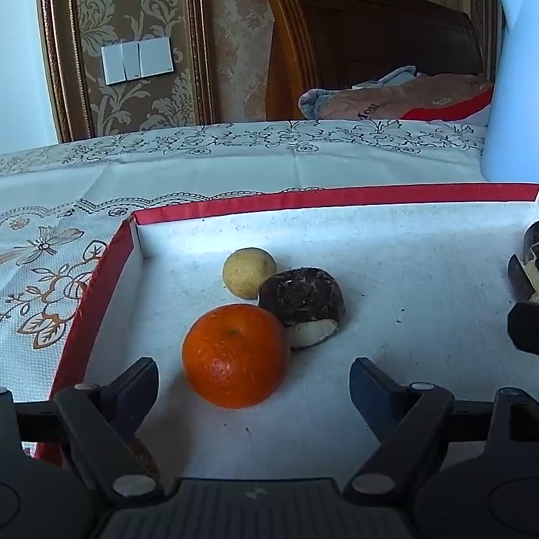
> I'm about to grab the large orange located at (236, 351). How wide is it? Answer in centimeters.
4.2
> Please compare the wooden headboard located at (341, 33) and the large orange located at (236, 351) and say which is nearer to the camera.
large orange
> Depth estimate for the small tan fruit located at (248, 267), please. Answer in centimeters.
20.8
